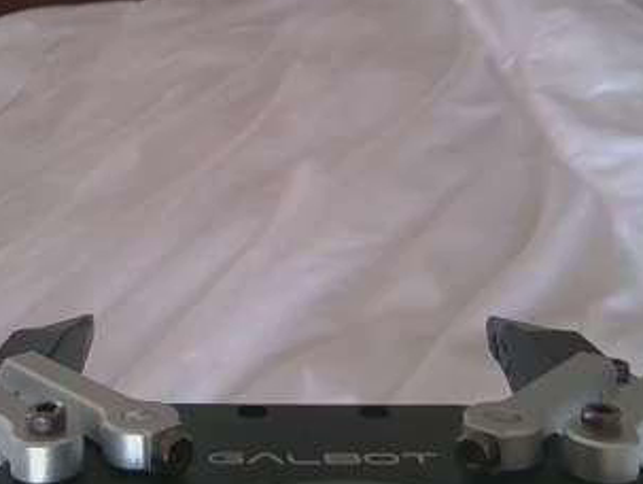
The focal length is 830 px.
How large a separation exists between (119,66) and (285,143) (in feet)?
1.40

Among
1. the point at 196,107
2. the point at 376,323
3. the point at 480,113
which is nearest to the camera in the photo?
the point at 376,323

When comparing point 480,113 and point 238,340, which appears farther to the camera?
point 480,113

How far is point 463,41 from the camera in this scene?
3.475 ft

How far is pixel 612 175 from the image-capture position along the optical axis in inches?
28.04

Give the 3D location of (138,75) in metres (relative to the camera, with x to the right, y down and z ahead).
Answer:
(-0.251, -0.229, 1.113)

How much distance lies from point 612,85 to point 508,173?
6.16 inches

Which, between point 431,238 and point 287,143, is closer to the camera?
point 431,238

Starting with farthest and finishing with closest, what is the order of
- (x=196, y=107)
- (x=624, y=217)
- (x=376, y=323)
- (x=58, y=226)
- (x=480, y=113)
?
(x=196, y=107), (x=480, y=113), (x=58, y=226), (x=624, y=217), (x=376, y=323)

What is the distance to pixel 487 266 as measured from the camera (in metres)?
0.64

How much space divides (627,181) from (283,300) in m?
0.30

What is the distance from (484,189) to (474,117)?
0.500ft

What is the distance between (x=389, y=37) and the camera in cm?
110.2

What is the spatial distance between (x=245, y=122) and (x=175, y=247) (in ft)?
0.84

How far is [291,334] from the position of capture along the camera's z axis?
0.60m

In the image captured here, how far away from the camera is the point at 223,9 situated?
1.38 metres

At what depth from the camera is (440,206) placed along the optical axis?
0.72 m

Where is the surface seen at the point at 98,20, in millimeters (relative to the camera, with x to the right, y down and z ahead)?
(-402, -400, 1444)

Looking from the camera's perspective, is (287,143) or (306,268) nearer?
(306,268)

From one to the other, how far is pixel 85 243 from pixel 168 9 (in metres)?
0.80

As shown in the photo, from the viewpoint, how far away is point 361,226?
2.310 feet

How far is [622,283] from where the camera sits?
0.59m

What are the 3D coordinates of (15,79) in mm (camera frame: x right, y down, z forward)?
(-446, -236, 1167)
